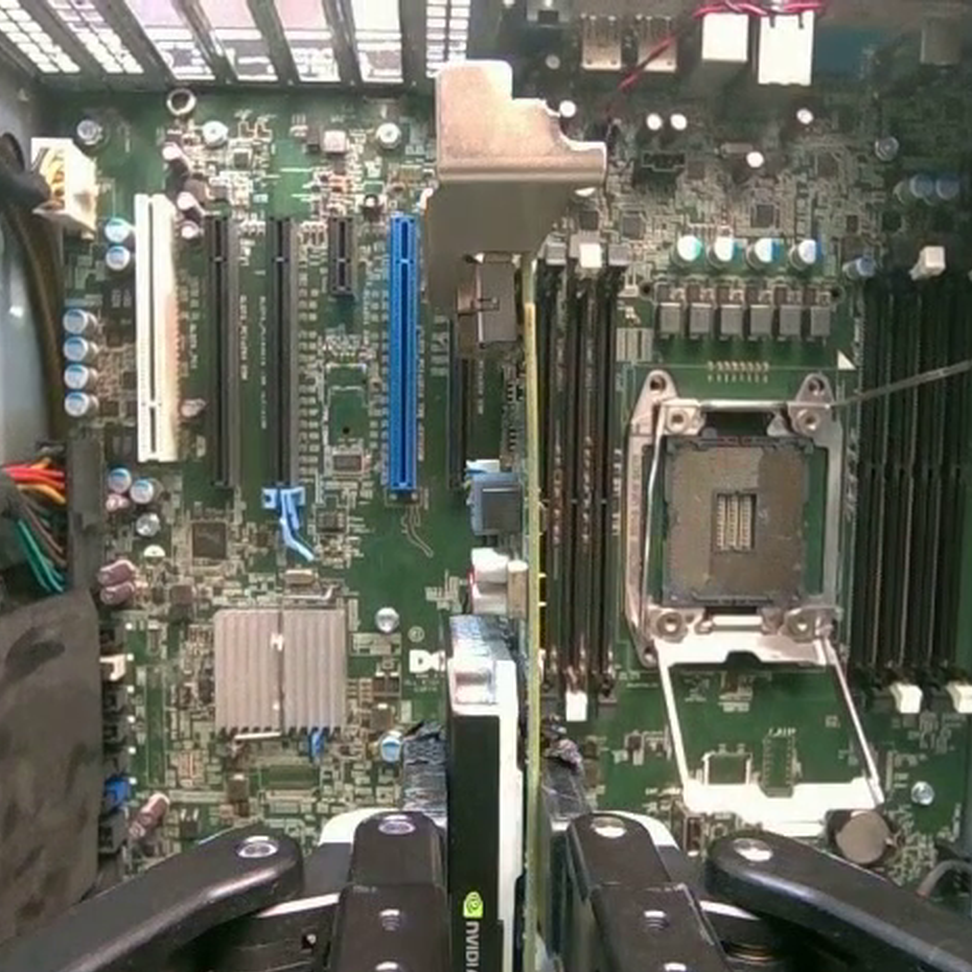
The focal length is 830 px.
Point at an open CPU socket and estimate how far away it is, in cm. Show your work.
Position in the image: (734, 515)
Opposite edges: (628, 613), (836, 592)
Span in the image = √((836 - 628)² + (613 - 592)²) = 209 px
True span ≈ 7.5 cm
Distance from the camera = focal length × true span / span in the image = 830 × 7.5 / 209 = 29.8 cm
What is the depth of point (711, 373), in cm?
28.5
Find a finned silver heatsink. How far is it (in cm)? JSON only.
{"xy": [279, 667], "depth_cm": 28.5}
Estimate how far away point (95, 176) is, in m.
0.274
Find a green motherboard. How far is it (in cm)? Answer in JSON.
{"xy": [343, 544], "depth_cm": 28.6}
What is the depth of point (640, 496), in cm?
28.6
